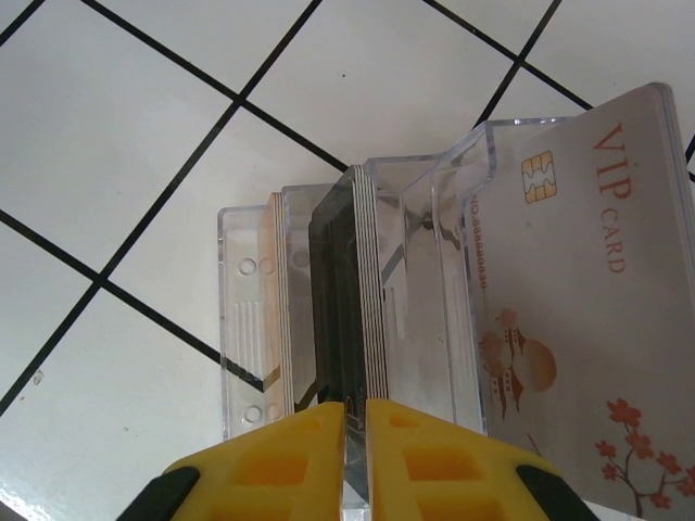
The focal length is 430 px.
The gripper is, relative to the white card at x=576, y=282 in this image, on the left.
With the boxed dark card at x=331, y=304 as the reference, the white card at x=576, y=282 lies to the right in the picture.
